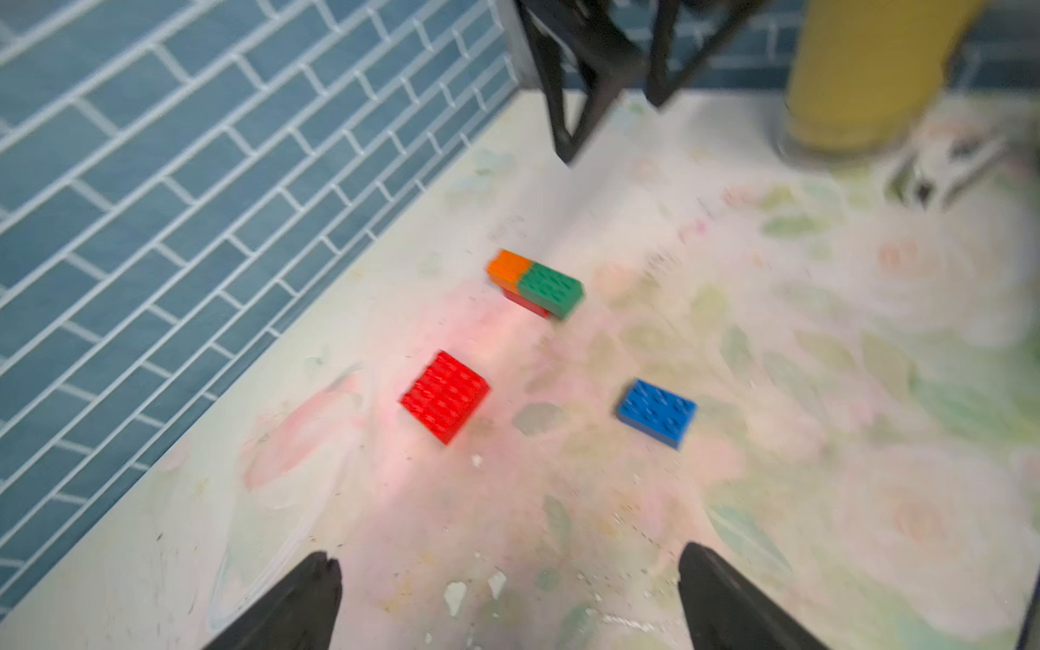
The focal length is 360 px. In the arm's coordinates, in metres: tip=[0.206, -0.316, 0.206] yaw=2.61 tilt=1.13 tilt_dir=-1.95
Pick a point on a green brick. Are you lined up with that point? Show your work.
Green brick: pixel (546, 287)
Going straight down, the gripper lands at: (597, 604)
Error right in the picture ≈ -0.009 m
Error up in the picture ≈ 0.232 m
Picture right, in the arm's axes = (cos(yaw), sin(yaw)) = (cos(2.61), sin(2.61)) = (-0.862, 0.507)
Picture up, in the arm's axes = (-sin(yaw), cos(yaw)) = (-0.507, -0.862)
Move = error right × picture right + error up × picture up = -0.009 × (-0.862, 0.507) + 0.232 × (-0.507, -0.862) = (-0.110, -0.205) m
Goal = tip + move = (0.206, -0.316) + (-0.110, -0.205) = (0.096, -0.521) m
Distance to move = √((-0.110)² + (-0.205)²) = 0.233 m
Lined up (within 0.02 m)? 0.233 ≥ 0.02, so no
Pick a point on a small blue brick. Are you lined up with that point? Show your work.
Small blue brick: pixel (655, 411)
Going straight down, the gripper lands at: (597, 604)
Error right in the picture ≈ 0.062 m
Error up in the picture ≈ 0.108 m
Picture right, in the arm's axes = (cos(yaw), sin(yaw)) = (cos(2.61), sin(2.61)) = (-0.862, 0.507)
Picture up, in the arm's axes = (-sin(yaw), cos(yaw)) = (-0.507, -0.862)
Move = error right × picture right + error up × picture up = 0.062 × (-0.862, 0.507) + 0.108 × (-0.507, -0.862) = (-0.108, -0.062) m
Goal = tip + move = (0.206, -0.316) + (-0.108, -0.062) = (0.098, -0.378) m
Distance to move = √((-0.108)² + (-0.062)²) = 0.125 m
Lined up (within 0.02 m)? 0.125 ≥ 0.02, so no
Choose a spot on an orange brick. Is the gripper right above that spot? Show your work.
Orange brick: pixel (507, 267)
Going straight down, the gripper lands at: (597, 604)
Error right in the picture ≈ -0.048 m
Error up in the picture ≈ 0.273 m
Picture right, in the arm's axes = (cos(yaw), sin(yaw)) = (cos(2.61), sin(2.61)) = (-0.862, 0.507)
Picture up, in the arm's axes = (-sin(yaw), cos(yaw)) = (-0.507, -0.862)
Move = error right × picture right + error up × picture up = -0.048 × (-0.862, 0.507) + 0.273 × (-0.507, -0.862) = (-0.097, -0.260) m
Goal = tip + move = (0.206, -0.316) + (-0.097, -0.260) = (0.109, -0.576) m
Distance to move = √((-0.097)² + (-0.260)²) = 0.278 m
Lined up (within 0.02 m)? 0.278 ≥ 0.02, so no
